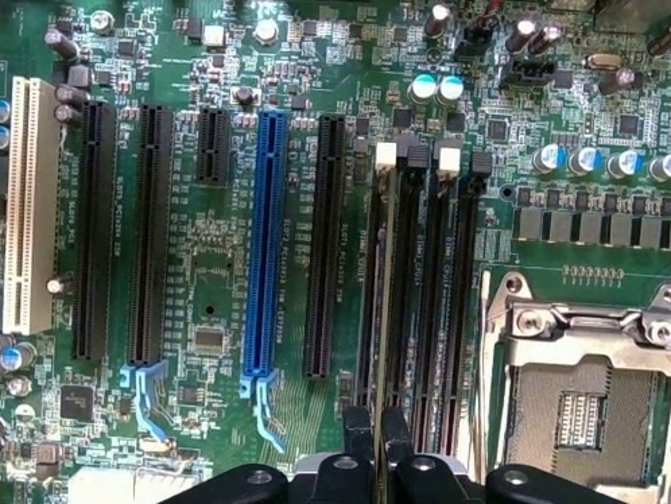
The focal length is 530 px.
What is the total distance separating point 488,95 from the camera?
18.7cm

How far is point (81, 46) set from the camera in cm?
18.8

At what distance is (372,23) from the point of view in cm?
18.7

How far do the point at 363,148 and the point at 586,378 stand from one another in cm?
11.2

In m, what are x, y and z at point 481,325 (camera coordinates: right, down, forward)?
(0.050, 0.025, 0.181)

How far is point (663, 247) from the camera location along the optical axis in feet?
0.60

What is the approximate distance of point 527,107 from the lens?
0.19 meters

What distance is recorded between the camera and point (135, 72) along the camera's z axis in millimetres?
188

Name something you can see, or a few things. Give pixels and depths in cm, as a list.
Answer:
- motherboard [212,282]: 18.9 cm
- ram [383,324]: 18.3 cm
- CPU socket [581,403]: 18.5 cm

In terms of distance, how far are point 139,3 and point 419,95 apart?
10.3 centimetres

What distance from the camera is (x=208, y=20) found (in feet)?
0.62

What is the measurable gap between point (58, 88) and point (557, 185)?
0.569 feet

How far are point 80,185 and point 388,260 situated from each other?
10.9 cm

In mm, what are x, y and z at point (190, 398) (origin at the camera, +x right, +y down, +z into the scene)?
(-52, 53, 189)

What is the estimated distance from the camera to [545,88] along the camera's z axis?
7.35 inches
